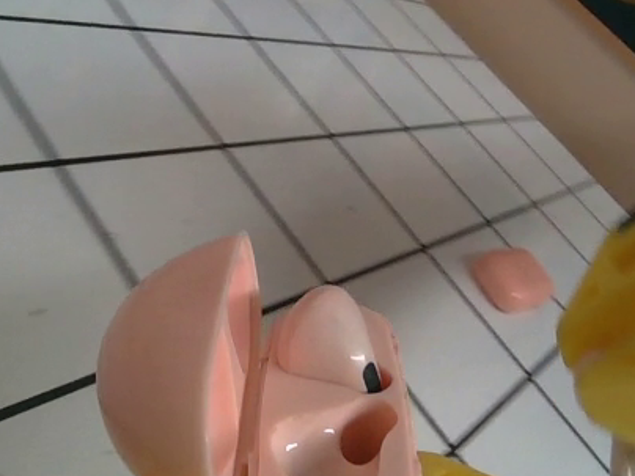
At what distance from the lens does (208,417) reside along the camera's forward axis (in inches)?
2.48

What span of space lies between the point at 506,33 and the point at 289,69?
1.476 feet

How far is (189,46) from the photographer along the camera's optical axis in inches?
15.77

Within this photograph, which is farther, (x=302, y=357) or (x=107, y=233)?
(x=107, y=233)

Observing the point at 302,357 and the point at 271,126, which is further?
the point at 271,126

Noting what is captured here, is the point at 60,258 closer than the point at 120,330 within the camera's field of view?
No

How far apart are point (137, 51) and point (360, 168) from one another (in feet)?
0.52

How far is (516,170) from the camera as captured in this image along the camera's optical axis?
22.66 inches

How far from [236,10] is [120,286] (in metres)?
0.30

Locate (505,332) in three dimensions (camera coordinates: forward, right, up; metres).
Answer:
(0.382, 0.116, -0.058)

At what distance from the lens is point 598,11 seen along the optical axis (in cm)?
73.3

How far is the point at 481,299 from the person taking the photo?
0.39 meters

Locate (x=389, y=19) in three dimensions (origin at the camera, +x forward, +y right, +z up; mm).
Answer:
(662, 75, 229)

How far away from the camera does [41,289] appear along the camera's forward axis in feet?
0.74

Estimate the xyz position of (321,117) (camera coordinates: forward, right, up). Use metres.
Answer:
(0.435, 0.003, 0.083)

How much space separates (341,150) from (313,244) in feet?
0.35

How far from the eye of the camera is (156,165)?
0.31 m

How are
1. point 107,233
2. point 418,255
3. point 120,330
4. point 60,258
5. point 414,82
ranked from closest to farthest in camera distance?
point 120,330
point 60,258
point 107,233
point 418,255
point 414,82

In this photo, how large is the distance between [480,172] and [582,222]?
134 millimetres

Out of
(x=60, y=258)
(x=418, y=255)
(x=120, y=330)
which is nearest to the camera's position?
(x=120, y=330)

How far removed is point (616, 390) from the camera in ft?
0.43

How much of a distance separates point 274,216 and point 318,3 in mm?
319

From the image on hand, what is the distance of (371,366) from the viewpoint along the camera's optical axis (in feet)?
0.28
